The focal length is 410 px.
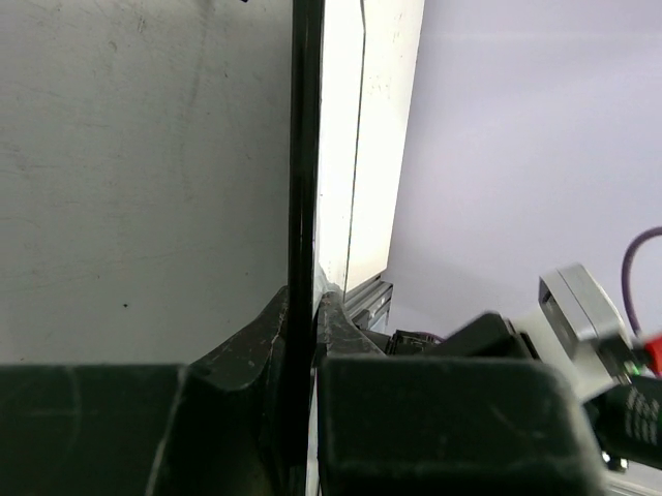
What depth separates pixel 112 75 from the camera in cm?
17.1

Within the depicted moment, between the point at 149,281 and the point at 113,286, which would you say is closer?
the point at 113,286

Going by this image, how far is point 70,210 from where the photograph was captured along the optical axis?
0.165 meters

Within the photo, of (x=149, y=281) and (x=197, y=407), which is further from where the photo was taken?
(x=149, y=281)

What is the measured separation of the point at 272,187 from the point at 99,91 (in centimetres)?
16.2

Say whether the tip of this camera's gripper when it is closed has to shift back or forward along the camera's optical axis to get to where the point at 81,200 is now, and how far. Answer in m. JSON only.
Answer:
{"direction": "forward", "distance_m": 0.019}

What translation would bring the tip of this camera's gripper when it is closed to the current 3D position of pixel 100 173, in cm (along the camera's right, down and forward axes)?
(-9.1, -5.1, 2.5)

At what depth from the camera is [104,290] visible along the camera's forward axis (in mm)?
188

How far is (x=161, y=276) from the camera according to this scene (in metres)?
0.221

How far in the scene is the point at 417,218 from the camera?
83.3 centimetres

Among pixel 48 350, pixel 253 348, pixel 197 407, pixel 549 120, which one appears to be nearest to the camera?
pixel 197 407

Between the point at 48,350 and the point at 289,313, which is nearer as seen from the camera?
the point at 289,313

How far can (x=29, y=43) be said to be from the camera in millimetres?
140

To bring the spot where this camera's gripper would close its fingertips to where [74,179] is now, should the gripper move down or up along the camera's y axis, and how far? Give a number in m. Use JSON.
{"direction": "up", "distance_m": 0.046}

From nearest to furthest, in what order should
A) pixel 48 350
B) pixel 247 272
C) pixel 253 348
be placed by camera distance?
pixel 253 348
pixel 48 350
pixel 247 272

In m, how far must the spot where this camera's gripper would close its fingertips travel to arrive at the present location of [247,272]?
0.166

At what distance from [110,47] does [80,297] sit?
0.107m

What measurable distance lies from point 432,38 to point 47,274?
0.817 metres

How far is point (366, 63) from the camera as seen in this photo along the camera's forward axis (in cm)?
48.9

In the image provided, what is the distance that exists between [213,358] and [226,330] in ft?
0.713

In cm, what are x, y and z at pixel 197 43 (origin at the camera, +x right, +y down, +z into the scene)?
(-6.7, -11.0, 21.4)

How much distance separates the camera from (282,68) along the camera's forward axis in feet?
0.985

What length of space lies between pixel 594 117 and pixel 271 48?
67.6 cm

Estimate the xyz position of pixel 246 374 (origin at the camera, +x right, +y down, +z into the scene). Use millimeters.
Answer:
(-14, 22, 72)

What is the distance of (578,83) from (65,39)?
81.5 centimetres

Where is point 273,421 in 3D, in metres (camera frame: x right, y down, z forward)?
(-0.009, 0.032, 0.076)

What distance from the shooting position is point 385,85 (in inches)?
22.99
